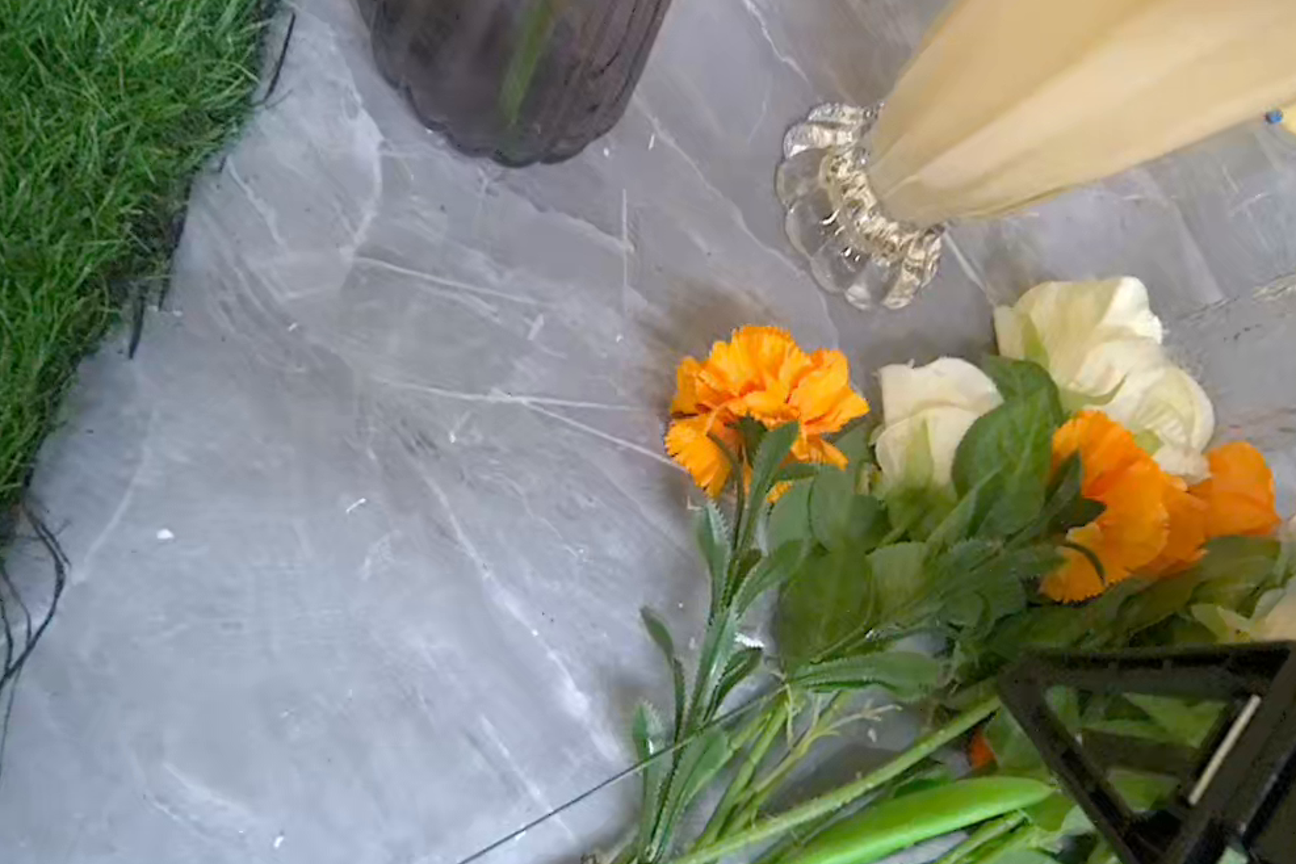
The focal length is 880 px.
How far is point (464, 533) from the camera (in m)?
0.299
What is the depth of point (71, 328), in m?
0.240
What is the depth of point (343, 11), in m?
0.310
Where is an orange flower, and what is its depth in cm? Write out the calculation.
Location: (762, 380)
Edges: (672, 421), (850, 385)
Size in pixels = sqrt((850 - 672)^2 + (421 - 385)^2) = 182 px
True size: about 6.6 cm
Distance from the camera = focal length * true size / size in pixels = 880 * 6.6 / 182 = 31.9 cm
